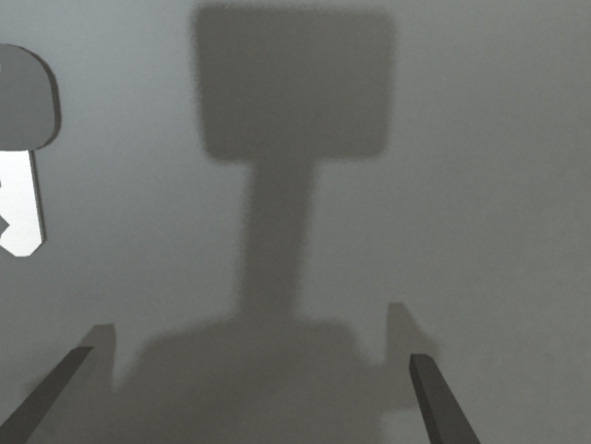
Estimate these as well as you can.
3D dist the key seen at column 0, row 124 to the spot at pixel column 495, row 349	14.8 cm
measured depth of the spot at pixel column 507, row 67	11.2 cm
sensor-to-key seen at column 0, row 124 distance	8.9 cm
nearest to cam (the spot at pixel column 91, row 93|the spot at pixel column 495, row 349)	the spot at pixel column 91, row 93
